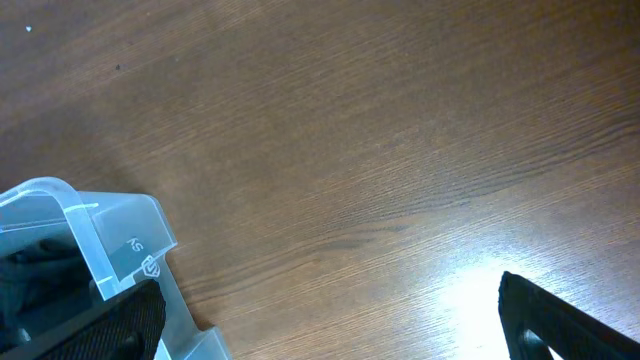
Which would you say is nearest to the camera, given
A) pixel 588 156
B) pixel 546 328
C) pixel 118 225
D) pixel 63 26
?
pixel 546 328

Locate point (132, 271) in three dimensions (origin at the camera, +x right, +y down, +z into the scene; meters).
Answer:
(-0.150, 0.075, 0.262)

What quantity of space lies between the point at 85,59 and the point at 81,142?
9.5cm

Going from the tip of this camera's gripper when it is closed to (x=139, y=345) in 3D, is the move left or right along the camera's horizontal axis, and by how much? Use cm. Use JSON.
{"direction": "left", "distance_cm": 4.7}

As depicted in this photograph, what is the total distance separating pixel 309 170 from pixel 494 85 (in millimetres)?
217

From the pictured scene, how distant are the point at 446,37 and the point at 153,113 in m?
0.33

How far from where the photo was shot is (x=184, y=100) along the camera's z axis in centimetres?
36.2

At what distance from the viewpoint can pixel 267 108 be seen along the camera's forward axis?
1.172 ft

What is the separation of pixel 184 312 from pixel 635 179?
1.651 ft

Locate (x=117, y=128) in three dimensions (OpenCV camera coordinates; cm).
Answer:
(-22.8, -5.8, 36.8)

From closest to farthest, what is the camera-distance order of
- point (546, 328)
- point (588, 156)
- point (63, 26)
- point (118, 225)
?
point (546, 328), point (118, 225), point (588, 156), point (63, 26)

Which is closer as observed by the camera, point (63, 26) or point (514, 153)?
point (514, 153)

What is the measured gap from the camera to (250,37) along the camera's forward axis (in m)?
0.36

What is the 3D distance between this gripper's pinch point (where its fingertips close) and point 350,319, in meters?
0.29

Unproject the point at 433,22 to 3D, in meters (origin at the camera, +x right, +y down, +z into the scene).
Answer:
(0.124, -0.168, 0.345)

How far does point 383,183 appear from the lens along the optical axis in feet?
1.15

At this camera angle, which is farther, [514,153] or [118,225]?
[514,153]

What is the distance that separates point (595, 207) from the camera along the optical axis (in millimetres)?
340

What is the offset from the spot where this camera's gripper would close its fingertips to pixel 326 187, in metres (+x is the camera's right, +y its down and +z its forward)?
(0.010, -0.026, 0.260)

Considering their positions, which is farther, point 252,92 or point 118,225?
point 252,92

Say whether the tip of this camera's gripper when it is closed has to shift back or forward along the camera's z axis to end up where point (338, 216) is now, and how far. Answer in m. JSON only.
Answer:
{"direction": "forward", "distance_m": 0.260}

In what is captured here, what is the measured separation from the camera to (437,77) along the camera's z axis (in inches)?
13.63

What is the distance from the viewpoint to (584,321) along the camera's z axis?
0.07 metres

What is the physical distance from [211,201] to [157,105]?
0.409ft

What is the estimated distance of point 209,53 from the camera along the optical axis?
36.0 centimetres

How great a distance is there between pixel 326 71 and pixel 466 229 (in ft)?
0.75

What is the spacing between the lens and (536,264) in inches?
13.55
